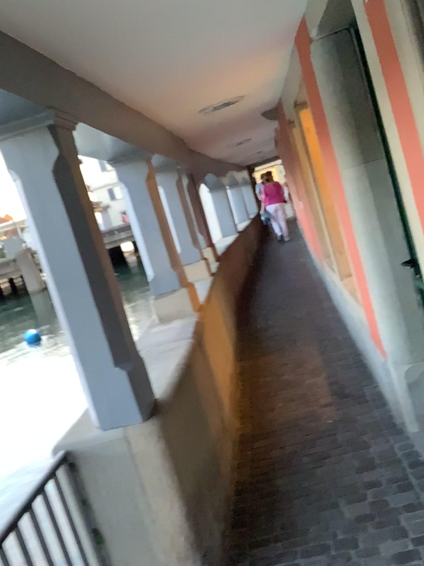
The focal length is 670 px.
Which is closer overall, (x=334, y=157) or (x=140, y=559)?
(x=140, y=559)

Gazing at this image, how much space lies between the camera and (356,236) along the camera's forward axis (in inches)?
137

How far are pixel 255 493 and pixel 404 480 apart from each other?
28.3 inches

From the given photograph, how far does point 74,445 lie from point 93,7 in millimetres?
1503

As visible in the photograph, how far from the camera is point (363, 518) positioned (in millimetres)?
2761

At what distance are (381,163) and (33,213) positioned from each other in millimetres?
1593

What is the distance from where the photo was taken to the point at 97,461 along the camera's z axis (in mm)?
2487

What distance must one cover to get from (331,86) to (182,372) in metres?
1.50

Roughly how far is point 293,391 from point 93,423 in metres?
2.32

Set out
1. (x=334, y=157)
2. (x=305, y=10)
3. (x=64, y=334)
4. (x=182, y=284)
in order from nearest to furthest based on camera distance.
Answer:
(x=64, y=334)
(x=305, y=10)
(x=334, y=157)
(x=182, y=284)

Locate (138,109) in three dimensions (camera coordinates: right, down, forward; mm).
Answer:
(-447, -1041, 4107)

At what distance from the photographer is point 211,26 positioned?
2669mm

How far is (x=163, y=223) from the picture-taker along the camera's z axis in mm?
4599

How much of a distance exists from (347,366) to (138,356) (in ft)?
8.18

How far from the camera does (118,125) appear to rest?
366cm

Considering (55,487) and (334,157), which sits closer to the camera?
(55,487)

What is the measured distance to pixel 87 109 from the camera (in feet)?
9.70

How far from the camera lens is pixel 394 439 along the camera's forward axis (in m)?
3.40

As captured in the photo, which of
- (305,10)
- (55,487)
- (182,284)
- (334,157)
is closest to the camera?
(55,487)

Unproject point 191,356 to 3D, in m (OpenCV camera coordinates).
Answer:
(-0.11, 0.39, 3.52)

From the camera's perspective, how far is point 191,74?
3.51m

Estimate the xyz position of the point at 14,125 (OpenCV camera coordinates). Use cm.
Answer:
(-65, -52, 224)
